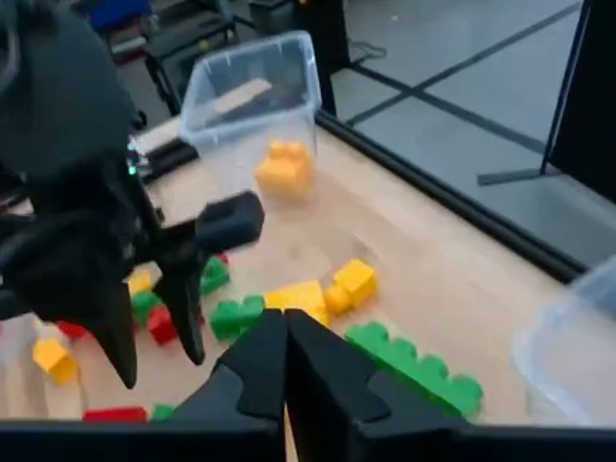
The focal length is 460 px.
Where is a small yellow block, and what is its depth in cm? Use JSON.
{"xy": [52, 359], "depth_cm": 53.2}
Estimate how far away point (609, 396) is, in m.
0.37
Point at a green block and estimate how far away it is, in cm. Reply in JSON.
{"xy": [455, 390], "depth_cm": 38.4}
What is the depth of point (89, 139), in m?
0.23
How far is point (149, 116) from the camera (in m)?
2.87
